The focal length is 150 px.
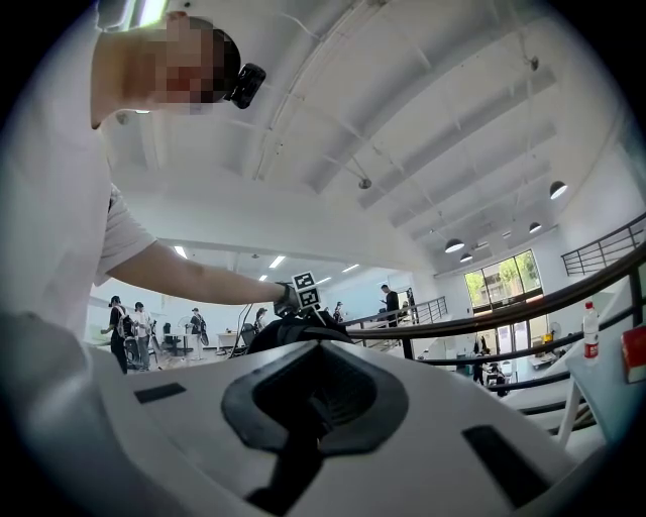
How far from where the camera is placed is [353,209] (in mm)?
3478

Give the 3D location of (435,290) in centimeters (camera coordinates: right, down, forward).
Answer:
(464.7, 122.1, 541.7)

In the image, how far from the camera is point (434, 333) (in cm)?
70.9

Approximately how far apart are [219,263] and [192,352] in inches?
115.37

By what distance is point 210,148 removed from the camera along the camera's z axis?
5.180ft

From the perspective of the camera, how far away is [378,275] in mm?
4977

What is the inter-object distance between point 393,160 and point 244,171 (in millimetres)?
2597

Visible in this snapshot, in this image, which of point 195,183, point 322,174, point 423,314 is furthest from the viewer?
point 423,314

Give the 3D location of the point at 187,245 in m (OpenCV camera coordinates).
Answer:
(-1.743, -0.192, 1.571)

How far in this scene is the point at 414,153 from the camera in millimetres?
2246

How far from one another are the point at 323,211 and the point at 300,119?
5.338ft

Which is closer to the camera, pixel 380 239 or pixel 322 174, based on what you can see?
pixel 322 174

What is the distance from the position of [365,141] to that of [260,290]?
7.831 feet

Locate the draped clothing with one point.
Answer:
(294, 332)

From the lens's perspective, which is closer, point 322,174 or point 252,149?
point 252,149

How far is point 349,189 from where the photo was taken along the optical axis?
10.075 feet

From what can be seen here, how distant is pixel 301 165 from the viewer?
2320 millimetres

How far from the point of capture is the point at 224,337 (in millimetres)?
4400
